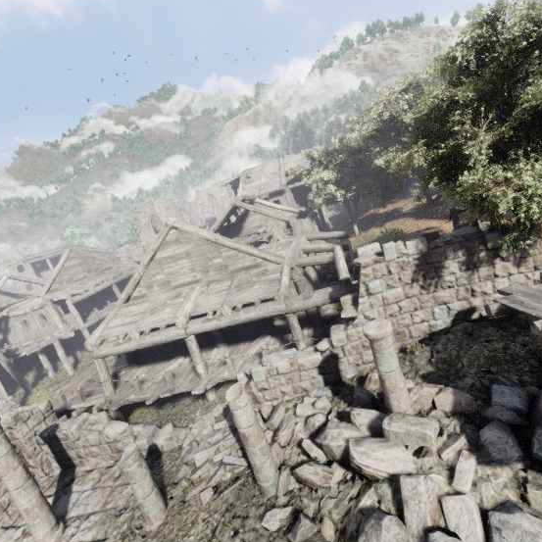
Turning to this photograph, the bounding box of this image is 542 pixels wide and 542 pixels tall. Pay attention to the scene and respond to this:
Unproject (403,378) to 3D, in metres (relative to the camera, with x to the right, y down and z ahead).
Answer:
(2.85, 2.31, 6.73)

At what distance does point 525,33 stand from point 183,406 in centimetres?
1612

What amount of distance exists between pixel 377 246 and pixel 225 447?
7.38 m

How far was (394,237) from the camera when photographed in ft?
59.4

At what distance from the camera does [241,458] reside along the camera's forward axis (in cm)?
902

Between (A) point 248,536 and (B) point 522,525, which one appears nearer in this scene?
(B) point 522,525

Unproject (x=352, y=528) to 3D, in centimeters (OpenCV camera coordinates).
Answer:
(151, 474, 595)

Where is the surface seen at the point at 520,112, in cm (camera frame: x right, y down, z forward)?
(593, -377, 700)

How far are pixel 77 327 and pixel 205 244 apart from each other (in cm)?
1816

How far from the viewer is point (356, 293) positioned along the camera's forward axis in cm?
949

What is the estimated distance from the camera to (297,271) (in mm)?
13607

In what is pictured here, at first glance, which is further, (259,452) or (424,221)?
(424,221)

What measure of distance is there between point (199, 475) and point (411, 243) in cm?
882

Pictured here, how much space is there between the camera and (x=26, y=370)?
28.7 meters

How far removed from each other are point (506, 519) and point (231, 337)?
1160 cm

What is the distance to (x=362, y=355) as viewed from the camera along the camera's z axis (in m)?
9.46

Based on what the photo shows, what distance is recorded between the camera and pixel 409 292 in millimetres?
8770

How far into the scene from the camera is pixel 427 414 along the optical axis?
22.7 feet

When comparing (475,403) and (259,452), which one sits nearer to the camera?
(475,403)

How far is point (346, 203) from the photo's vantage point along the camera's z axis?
2426cm

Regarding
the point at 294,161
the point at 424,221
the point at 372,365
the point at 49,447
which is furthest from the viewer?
the point at 294,161

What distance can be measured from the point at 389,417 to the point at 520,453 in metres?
2.25

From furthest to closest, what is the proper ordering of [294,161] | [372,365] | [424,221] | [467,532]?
[294,161] → [424,221] → [372,365] → [467,532]
